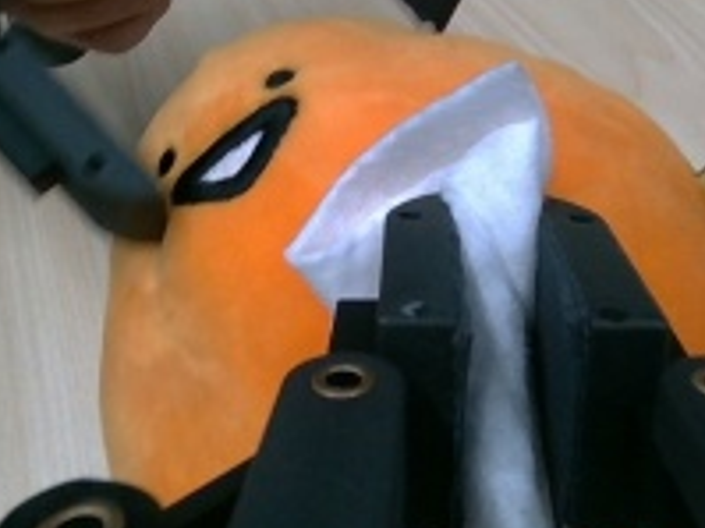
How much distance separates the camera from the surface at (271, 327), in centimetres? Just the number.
9.8
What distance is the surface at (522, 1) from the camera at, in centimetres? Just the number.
29.1
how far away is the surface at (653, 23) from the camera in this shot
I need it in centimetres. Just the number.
27.2
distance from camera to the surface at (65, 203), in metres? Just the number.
0.268
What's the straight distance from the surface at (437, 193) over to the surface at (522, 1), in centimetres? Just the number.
21.8
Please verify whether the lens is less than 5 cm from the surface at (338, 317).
no
